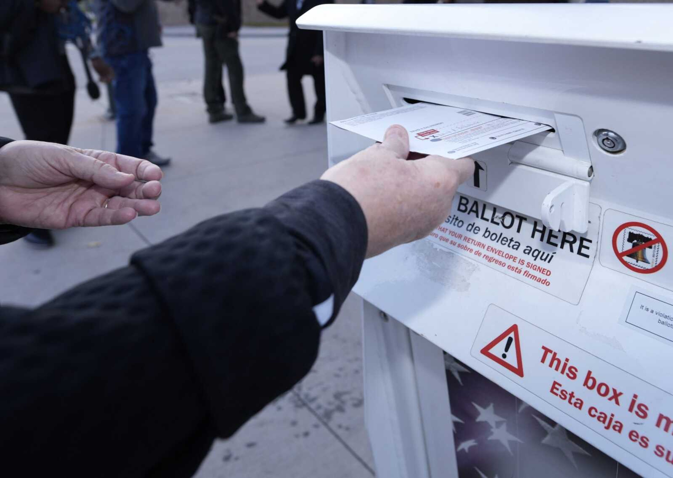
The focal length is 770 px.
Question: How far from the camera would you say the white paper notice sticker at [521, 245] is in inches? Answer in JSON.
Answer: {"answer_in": 37.5}

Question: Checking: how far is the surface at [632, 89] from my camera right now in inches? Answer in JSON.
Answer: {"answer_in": 30.2}

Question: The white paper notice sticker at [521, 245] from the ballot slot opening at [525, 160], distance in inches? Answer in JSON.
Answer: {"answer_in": 4.3}

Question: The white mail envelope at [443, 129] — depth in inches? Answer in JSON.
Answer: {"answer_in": 34.9}

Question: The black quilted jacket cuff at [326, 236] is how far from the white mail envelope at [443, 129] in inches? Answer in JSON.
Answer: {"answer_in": 10.0}

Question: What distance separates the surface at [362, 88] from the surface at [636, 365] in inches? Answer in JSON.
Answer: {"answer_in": 20.0}

